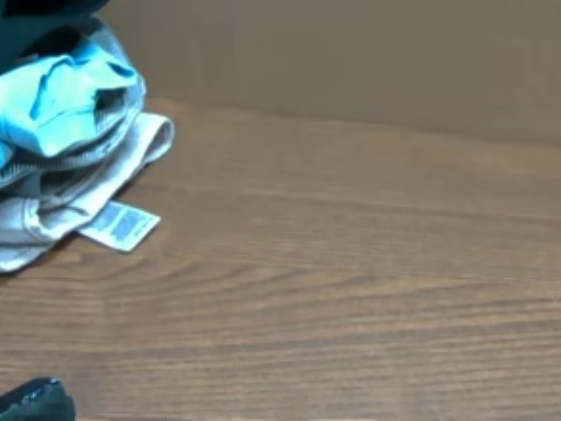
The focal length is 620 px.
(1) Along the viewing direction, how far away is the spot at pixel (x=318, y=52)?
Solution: around 58.5 cm
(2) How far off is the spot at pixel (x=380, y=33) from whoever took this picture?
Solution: around 57.2 cm
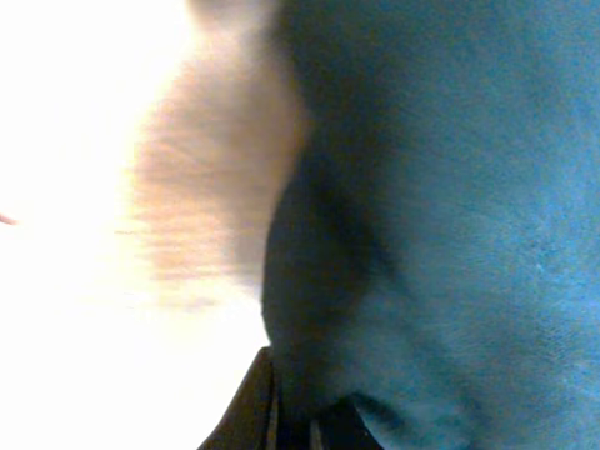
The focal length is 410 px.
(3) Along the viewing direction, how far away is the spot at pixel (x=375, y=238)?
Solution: around 14.2 cm
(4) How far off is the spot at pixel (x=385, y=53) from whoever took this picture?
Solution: around 12.3 cm
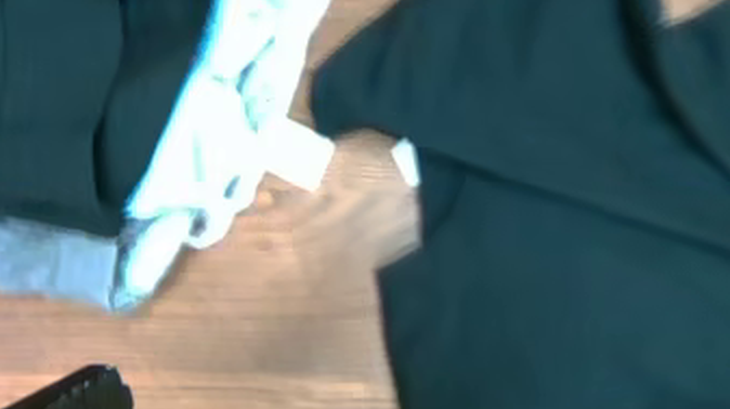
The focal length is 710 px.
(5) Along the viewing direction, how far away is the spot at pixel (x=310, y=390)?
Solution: around 47.3 cm
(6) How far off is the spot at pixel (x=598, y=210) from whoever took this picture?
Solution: around 45.0 cm
